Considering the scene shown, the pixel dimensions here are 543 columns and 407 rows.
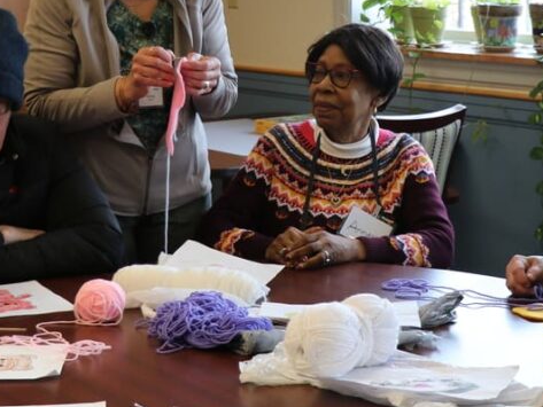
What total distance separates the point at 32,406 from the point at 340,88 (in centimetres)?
131

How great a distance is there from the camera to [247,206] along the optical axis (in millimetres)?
2815

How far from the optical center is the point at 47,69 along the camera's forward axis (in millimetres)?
2745

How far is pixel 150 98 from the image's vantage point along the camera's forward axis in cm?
269

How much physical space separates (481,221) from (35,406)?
110 inches

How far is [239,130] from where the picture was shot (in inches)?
178

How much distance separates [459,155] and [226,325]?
96.7 inches

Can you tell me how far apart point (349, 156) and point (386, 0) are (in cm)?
177

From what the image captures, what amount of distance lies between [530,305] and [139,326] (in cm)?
76

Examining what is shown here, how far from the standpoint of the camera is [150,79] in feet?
8.42

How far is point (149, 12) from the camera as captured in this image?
2.83 meters

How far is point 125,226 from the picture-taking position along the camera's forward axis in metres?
2.84

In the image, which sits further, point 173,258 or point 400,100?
point 400,100

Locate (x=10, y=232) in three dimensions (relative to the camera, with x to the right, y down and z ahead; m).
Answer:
(-0.55, 0.06, 2.45)

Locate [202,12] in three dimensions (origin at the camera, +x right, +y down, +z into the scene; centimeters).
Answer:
(-17, -48, 290)

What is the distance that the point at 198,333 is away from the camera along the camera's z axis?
1975 mm

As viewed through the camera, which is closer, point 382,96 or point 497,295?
point 497,295

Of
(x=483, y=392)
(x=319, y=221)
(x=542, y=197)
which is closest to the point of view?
(x=483, y=392)

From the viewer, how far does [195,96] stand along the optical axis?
9.16 ft

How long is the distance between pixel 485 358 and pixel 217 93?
45.4 inches

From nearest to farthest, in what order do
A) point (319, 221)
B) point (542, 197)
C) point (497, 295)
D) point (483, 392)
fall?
point (483, 392) < point (497, 295) < point (319, 221) < point (542, 197)

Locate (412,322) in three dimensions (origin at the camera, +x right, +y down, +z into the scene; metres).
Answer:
(0.25, 0.21, 2.07)

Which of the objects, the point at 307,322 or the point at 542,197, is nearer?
the point at 307,322
